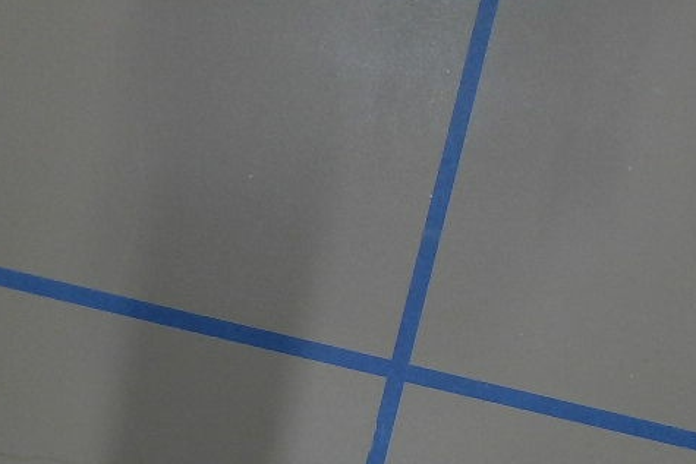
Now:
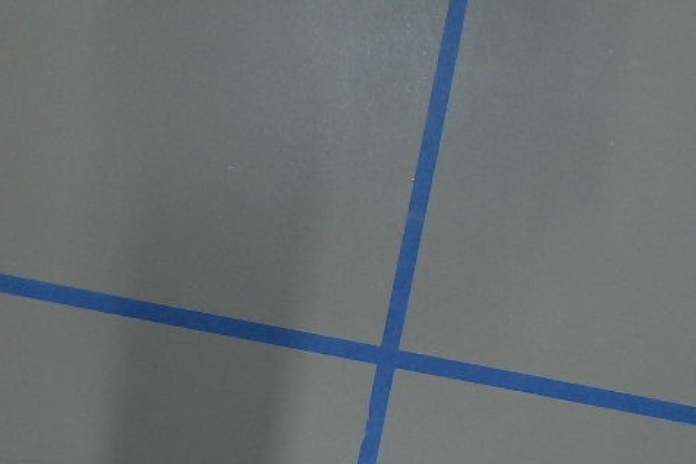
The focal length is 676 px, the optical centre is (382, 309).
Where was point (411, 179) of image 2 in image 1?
[428, 196]
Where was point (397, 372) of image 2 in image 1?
[407, 386]
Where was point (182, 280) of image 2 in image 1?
[198, 286]
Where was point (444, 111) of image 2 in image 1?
[465, 130]
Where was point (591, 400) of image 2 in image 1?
[596, 422]
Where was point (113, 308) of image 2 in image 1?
[129, 310]
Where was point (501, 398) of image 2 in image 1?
[508, 417]
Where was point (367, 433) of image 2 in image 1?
[374, 445]
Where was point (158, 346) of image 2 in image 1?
[172, 350]
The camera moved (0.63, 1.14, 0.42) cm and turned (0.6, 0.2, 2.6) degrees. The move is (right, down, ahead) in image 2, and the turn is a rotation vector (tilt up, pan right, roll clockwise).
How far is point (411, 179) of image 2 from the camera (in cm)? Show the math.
Same point in image 1: (428, 196)
Lens distortion: small
With the camera's turn undone = (428, 196) rotated by (-0.6, -0.2, -2.6) degrees = (421, 201)
Shift in y = 201 - 179 = 22 px
Pixels from centre = 201 - 309 = -108 px
Depth = (focal length × move down - pixels from centre × move ahead) / shift = (676 × 1.14 - (-108) × 0.42) / 22 = (770.64 - (-45.36)) / 22 = 816 / 22 = 37.1 cm
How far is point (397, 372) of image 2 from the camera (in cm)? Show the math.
Same point in image 1: (407, 386)
Lens distortion: small
With the camera's turn undone = (407, 386) rotated by (-0.6, -0.2, -2.6) degrees = (408, 392)
Shift in y = 392 - 372 = 20 px
Pixels from centre = 392 - 309 = 83 px
Depth = (focal length × move down - pixels from centre × move ahead) / shift = (676 × 1.14 - 83 × 0.42) / 20 = (770.64 - 34.86) / 20 = 735.78 / 20 = 36.8 cm
